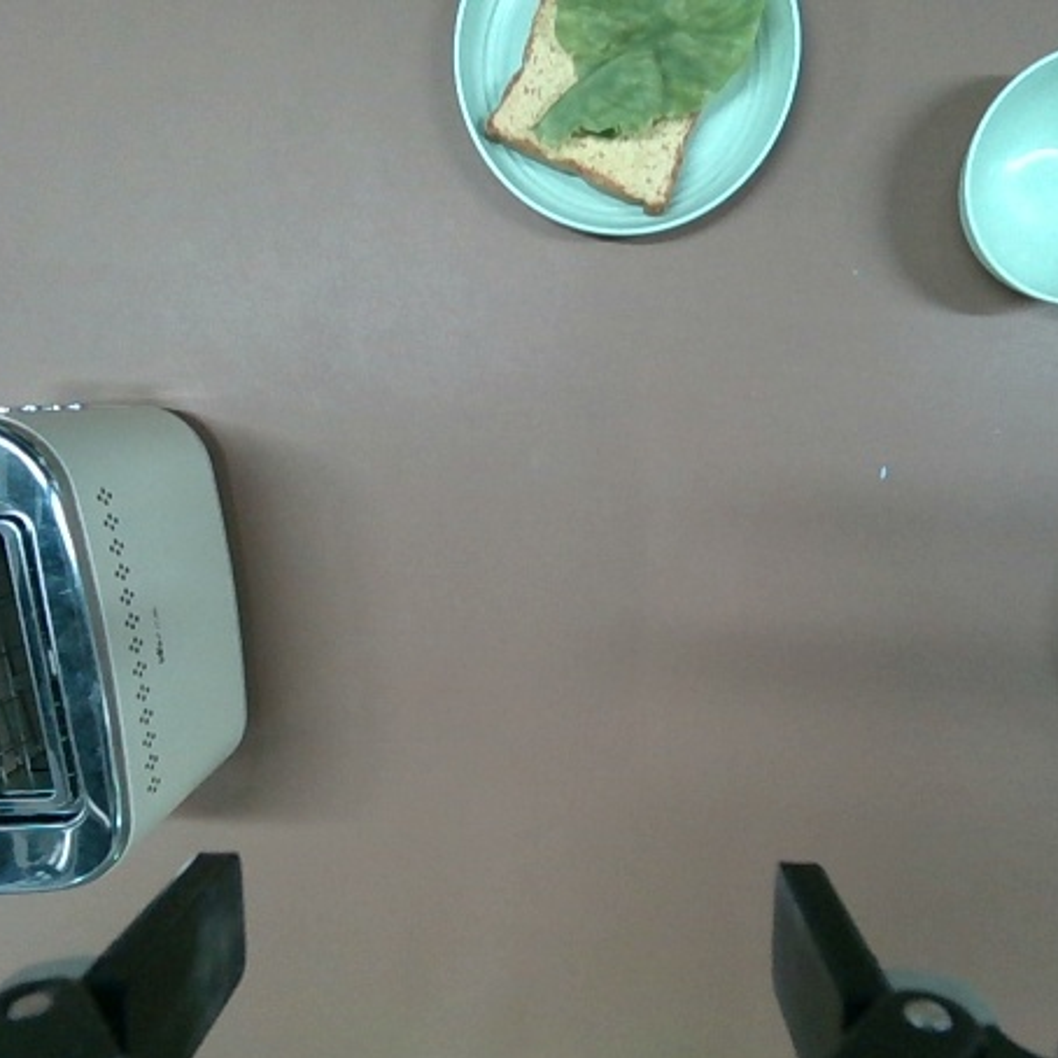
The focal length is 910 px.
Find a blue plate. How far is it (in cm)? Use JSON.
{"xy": [737, 129], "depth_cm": 52.9}
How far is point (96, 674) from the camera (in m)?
0.448
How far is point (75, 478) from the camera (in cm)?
44.6
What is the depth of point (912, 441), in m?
0.567
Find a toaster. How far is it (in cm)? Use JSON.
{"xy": [54, 534], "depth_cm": 43.5}
